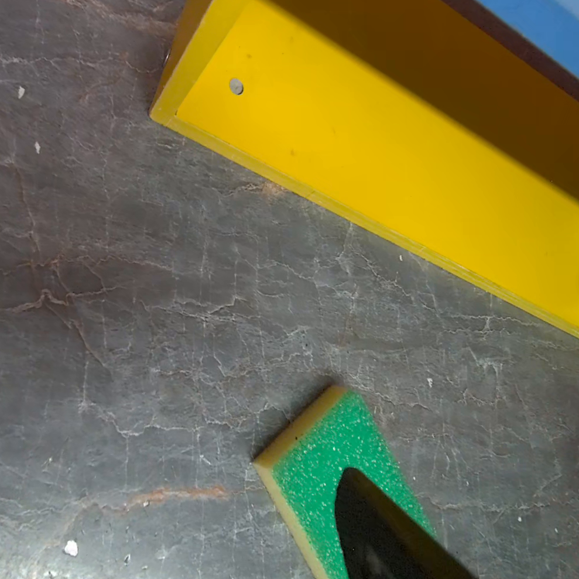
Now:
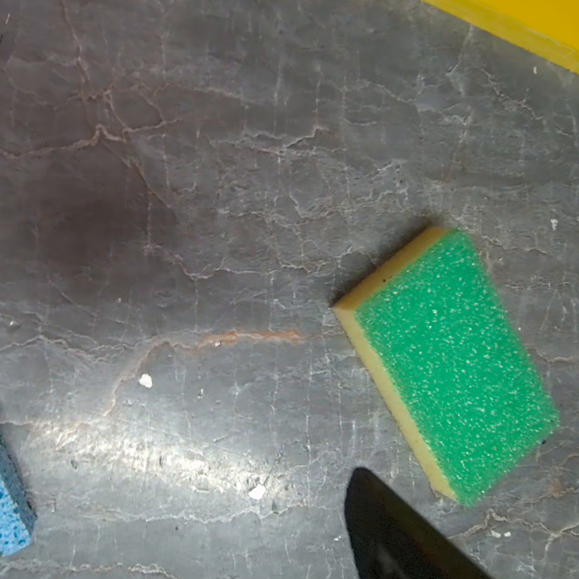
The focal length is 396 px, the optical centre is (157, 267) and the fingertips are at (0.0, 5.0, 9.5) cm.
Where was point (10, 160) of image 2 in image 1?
out of view
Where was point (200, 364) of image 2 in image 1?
[128, 526]
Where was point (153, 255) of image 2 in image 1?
[87, 413]
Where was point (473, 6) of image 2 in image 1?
[351, 212]
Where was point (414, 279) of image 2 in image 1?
[321, 438]
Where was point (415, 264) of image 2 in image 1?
[320, 423]
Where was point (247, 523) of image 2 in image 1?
out of view
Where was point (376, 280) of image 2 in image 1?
[289, 437]
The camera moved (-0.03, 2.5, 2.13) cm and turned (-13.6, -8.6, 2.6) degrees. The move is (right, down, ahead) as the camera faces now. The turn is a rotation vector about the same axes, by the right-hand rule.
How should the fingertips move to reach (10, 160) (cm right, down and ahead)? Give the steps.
In image 1: out of view, so can't triangulate
Depth by eye ≈ 17.2 cm
Right of the camera ≈ -6.4 cm
Down from the camera ≈ -4.4 cm
Offset = (right, down, depth) - fingertips = (-6.4, -4.4, 17.2) - (0.0, 5.0, 9.5) = (-6.4, -9.4, 7.7) cm
Between the fingers? no
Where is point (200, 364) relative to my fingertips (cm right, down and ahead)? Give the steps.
In image 1: (128, 526)
Lens distortion: small, but non-square pixels can throw off triangulation
Depth by eye ≈ 19.1 cm
Right of the camera ≈ 2.1 cm
Down from the camera ≈ 4.4 cm
Offset = (right, down, depth) - fingertips = (2.1, 4.4, 19.1) - (0.0, 5.0, 9.5) = (2.1, -0.6, 9.6) cm
Between the fingers? no
